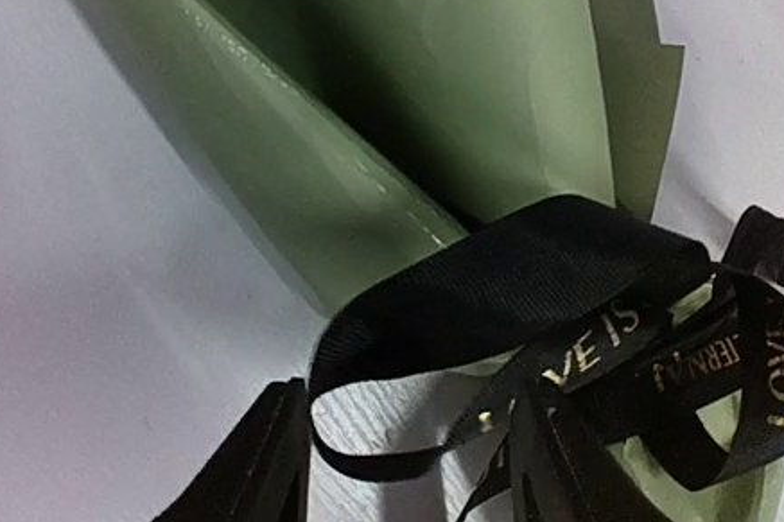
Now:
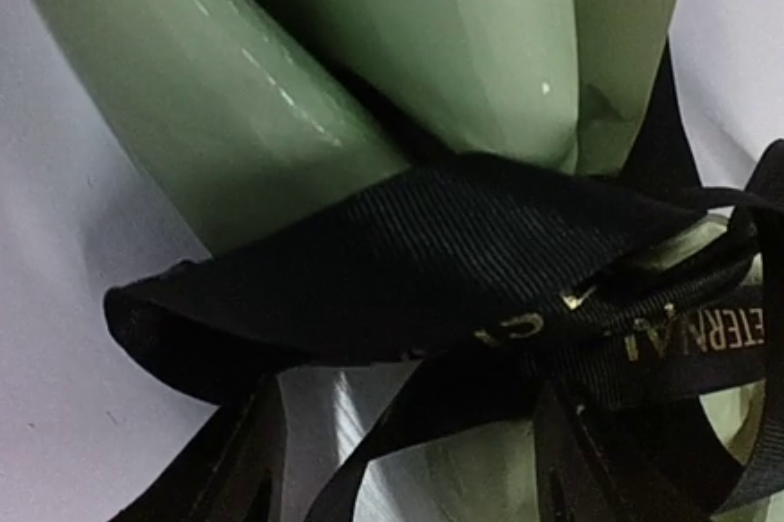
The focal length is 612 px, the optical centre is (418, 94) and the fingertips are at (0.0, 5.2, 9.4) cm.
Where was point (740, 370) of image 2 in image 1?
[727, 383]
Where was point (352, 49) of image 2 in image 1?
[462, 193]
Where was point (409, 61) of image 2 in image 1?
[505, 200]
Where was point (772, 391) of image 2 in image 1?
[746, 395]
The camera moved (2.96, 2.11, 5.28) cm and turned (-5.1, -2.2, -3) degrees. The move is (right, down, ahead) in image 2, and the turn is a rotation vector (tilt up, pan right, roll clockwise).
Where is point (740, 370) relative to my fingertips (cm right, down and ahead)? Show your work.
In image 1: (727, 383)
Lens distortion: too large to triangulate
Estimated depth ≈ 10.2 cm
Right of the camera ≈ 6.4 cm
Down from the camera ≈ 5.5 cm
Offset = (right, down, depth) - fingertips = (6.4, 5.5, 10.2) - (0.0, 5.2, 9.4) = (6.4, 0.3, 0.8) cm
Between the fingers? no
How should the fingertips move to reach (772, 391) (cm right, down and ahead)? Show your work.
In image 1: (746, 395)
Lens distortion: too large to triangulate
Estimated depth ≈ 9.0 cm
Right of the camera ≈ 6.5 cm
Down from the camera ≈ 5.5 cm
Offset = (right, down, depth) - fingertips = (6.5, 5.5, 9.0) - (0.0, 5.2, 9.4) = (6.5, 0.3, -0.4) cm
Between the fingers? no
